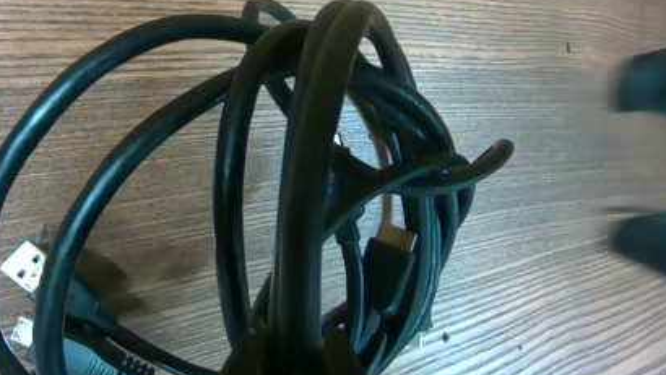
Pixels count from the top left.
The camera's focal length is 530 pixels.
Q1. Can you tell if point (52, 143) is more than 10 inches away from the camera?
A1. no

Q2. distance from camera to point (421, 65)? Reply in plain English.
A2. Somewhere near 10.7 inches.

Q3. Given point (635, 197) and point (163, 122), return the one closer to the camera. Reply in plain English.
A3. Point (163, 122), by the look of it.

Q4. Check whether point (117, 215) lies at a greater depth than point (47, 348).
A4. yes

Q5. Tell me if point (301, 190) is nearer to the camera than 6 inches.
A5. yes

